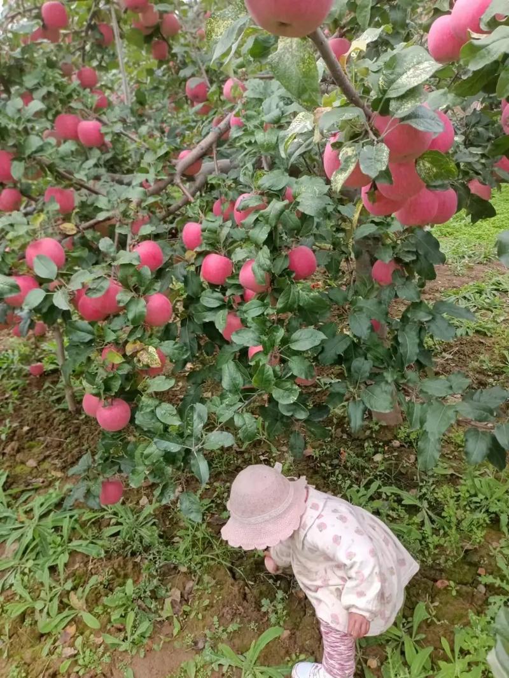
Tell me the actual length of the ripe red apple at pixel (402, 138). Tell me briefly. It comes to about 8 cm.
